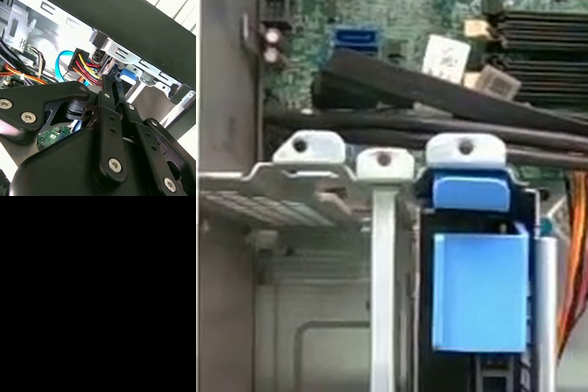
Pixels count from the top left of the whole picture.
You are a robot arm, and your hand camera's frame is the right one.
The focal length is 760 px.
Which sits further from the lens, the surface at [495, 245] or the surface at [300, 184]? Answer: The farther one is the surface at [300, 184].
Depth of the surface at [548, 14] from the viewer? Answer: Estimated at 0.310 metres.
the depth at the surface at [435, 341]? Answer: About 0.163 metres.
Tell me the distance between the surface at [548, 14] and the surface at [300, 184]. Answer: Roughly 0.160 metres.
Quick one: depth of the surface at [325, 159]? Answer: Looks like 0.169 metres.
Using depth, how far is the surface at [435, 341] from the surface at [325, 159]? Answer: Close to 0.046 metres.
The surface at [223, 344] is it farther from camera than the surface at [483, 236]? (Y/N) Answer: Y
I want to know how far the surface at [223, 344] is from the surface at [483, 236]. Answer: roughly 0.137 metres
